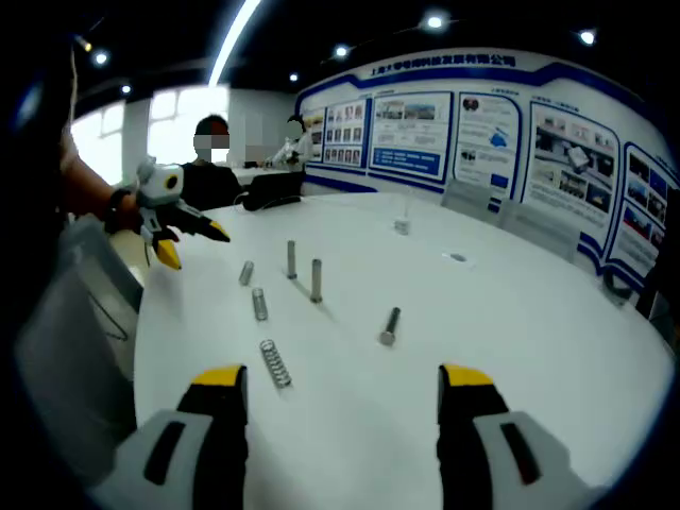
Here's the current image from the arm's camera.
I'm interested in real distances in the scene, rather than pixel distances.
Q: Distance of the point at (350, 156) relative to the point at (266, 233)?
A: approx. 10.2 ft
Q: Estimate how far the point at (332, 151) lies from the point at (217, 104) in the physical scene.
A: approx. 8.9 ft
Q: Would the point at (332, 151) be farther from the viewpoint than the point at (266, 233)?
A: yes
